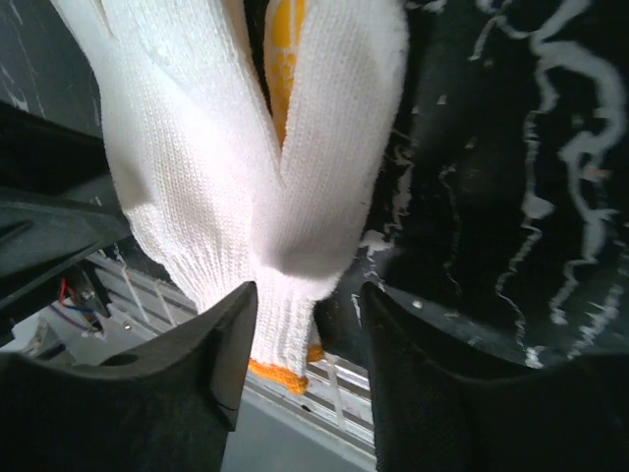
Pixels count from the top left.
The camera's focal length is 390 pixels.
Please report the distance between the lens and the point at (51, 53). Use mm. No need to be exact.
Close to 214 mm.
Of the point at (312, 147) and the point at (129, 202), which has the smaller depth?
Should be the point at (312, 147).
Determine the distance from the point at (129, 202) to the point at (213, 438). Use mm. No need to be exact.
Estimated: 125 mm.
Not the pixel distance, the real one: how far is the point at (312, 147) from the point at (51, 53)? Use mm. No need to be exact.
That's roughly 191 mm.
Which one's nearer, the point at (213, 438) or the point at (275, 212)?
The point at (213, 438) is nearer.
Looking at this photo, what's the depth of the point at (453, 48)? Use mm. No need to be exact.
98 mm, roughly.
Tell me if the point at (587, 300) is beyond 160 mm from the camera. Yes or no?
No.
